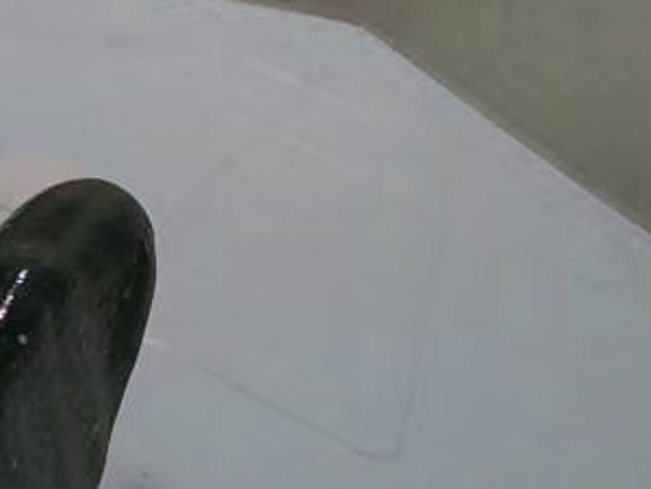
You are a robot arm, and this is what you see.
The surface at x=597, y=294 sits 0.419 metres from the camera.
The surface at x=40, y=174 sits 0.357 metres from the camera.
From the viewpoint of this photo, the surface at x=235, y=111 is 0.505 metres away.
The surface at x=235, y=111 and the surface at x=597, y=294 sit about 0.223 metres from each other.
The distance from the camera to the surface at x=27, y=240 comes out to 0.084 metres.
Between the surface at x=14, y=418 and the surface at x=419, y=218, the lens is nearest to the surface at x=14, y=418.
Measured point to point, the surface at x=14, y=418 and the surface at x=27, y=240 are 0.021 metres apart.
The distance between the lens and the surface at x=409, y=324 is 0.336 metres.
